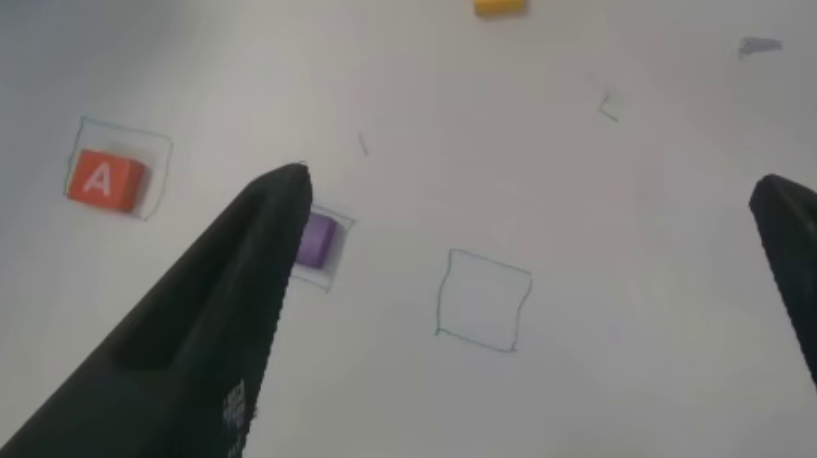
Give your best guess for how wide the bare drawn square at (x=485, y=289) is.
about 4.7 cm
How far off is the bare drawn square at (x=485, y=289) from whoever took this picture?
about 34.6 cm
